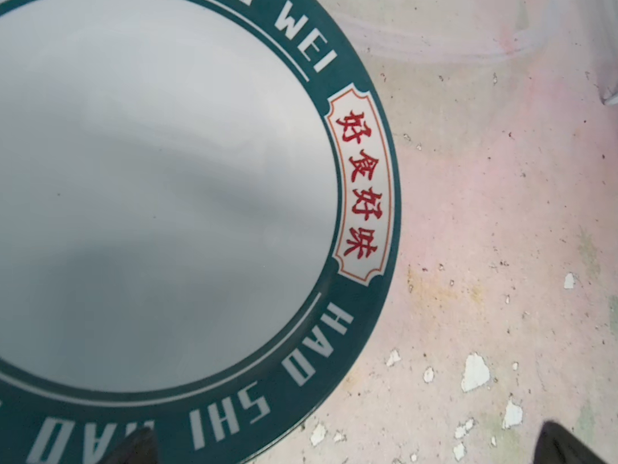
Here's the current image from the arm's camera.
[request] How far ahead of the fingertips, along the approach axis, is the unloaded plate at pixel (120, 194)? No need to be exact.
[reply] About 63 millimetres along the axis.
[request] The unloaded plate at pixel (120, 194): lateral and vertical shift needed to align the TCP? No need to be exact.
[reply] You'd go 76 millimetres to the left and 35 millimetres up.
